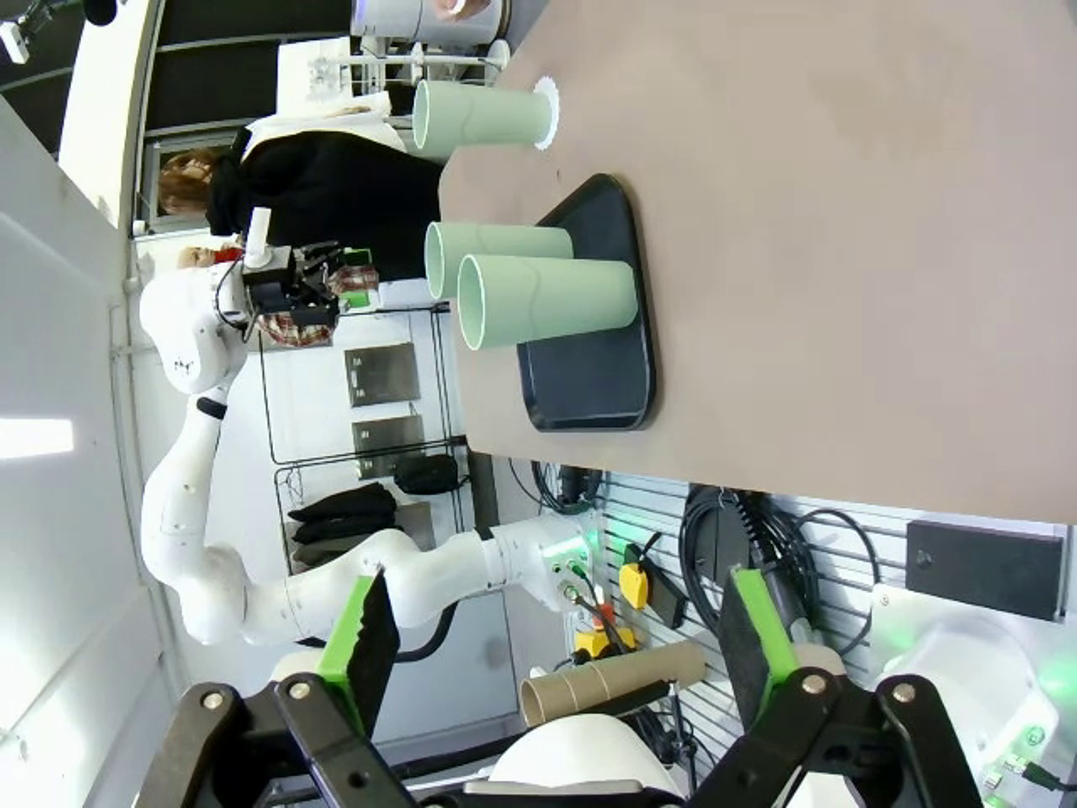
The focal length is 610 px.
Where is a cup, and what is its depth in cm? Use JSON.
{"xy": [517, 298], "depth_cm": 51.3}
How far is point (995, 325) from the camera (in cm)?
25.0
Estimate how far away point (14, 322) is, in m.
2.064
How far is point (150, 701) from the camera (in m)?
3.044
